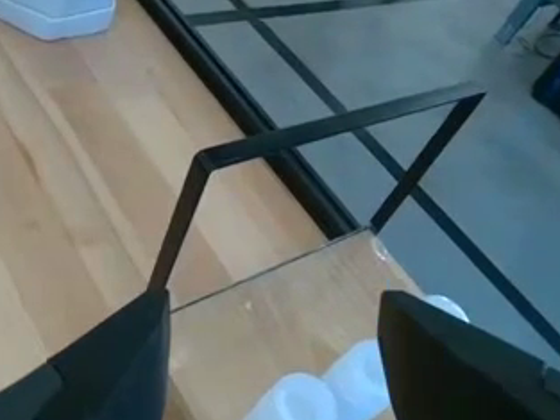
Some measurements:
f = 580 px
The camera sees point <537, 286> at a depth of 1.929 m.
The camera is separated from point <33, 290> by 0.357 m.
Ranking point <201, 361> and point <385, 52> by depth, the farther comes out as point <385, 52>.
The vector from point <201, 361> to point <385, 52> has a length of 2.418 m.
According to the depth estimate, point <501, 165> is 2.316 m from the camera.
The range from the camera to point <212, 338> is 0.333 m.
